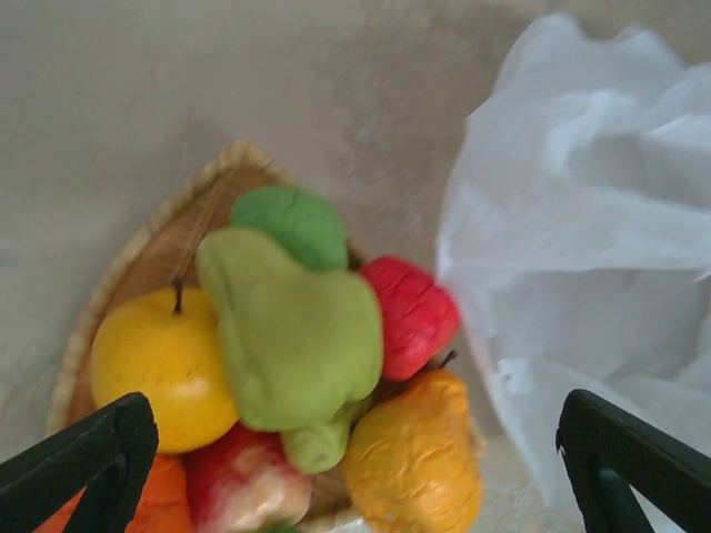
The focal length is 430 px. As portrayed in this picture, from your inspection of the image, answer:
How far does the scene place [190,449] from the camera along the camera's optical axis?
0.643 feet

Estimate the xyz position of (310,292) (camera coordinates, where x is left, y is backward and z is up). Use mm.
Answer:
(15, -165, -11)

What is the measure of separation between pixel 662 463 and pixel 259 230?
0.172 m

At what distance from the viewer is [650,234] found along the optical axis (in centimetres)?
17.7

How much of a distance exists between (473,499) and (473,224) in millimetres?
123

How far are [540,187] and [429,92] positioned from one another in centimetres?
19.6

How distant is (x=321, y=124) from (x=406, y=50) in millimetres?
103

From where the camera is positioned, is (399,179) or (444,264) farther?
(399,179)

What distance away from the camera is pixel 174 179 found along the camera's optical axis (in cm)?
27.0

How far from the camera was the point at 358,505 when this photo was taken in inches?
7.92

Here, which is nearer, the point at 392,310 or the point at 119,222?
the point at 392,310

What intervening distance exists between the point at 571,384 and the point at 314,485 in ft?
0.733

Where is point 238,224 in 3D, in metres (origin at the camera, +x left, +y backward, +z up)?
(0.055, -0.210, 0.019)

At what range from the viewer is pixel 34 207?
0.792ft

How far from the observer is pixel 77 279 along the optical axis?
244mm

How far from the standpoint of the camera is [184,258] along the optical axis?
0.816ft

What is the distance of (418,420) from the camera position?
7.69 inches

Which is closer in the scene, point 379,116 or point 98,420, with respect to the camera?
point 98,420

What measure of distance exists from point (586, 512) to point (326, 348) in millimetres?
92

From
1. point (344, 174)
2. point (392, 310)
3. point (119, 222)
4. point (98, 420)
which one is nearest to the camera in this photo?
point (98, 420)

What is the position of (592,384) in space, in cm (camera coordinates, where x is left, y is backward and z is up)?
(-19.8, -35.2, -9.9)

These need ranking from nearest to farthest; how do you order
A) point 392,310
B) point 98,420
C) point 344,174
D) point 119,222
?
point 98,420 → point 392,310 → point 119,222 → point 344,174

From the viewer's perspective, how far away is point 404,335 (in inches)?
8.08
